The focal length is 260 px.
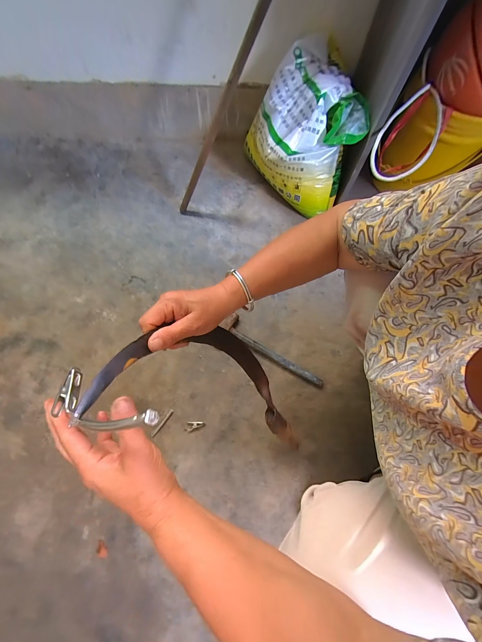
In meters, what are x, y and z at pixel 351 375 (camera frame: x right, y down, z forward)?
(0.295, 0.144, 0.680)

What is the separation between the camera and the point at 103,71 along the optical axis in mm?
857

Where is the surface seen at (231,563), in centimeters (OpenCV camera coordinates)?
(-0.8, 20.7, 21.8)

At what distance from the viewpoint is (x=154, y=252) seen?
798mm

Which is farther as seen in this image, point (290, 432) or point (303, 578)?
point (290, 432)

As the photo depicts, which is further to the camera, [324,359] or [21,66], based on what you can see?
[21,66]

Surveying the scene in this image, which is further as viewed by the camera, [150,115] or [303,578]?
[150,115]

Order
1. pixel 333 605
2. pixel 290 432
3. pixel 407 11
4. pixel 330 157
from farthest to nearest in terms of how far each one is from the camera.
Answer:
pixel 330 157 > pixel 407 11 > pixel 290 432 > pixel 333 605

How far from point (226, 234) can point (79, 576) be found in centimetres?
92.9

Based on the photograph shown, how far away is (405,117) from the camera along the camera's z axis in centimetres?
60.3

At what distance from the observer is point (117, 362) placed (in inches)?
10.17

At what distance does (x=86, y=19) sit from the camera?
0.689 meters

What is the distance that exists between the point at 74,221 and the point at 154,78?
1.868 ft

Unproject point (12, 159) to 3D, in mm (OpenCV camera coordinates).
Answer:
(-801, -567, 896)

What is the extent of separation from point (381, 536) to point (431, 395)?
19.8cm

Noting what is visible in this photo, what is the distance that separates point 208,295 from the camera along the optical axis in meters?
0.316

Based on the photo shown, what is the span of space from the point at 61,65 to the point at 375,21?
0.964 m

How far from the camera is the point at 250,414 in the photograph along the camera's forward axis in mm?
651

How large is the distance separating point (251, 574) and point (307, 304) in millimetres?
613

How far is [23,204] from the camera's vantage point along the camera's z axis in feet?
2.775

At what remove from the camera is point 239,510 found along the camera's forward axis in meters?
0.590

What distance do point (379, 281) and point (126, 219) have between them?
798mm

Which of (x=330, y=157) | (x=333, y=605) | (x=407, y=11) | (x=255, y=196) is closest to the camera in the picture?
(x=333, y=605)
